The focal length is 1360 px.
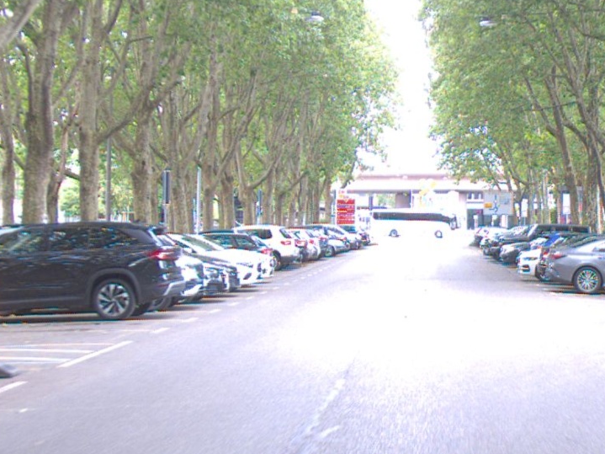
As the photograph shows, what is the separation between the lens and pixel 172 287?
23870mm

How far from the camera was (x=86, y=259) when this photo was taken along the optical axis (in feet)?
78.5

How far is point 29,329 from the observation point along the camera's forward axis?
23309mm

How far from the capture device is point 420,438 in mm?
9929

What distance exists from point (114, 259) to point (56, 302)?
1241mm

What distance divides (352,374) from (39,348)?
6273mm

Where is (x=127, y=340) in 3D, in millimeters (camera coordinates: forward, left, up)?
(19765, 2452, -1533)

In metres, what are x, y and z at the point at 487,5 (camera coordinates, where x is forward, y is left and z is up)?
(46.18, -6.31, 7.23)

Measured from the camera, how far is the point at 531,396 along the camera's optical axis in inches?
488

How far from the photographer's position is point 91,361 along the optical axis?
54.4ft

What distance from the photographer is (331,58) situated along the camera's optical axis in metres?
66.1

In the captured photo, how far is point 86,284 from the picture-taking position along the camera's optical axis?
23946mm

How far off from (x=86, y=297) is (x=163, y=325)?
1831mm

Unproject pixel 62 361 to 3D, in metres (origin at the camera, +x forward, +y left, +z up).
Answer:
(16.74, 2.84, -1.53)

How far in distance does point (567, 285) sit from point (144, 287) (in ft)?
42.8

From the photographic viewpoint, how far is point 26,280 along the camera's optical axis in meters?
24.0
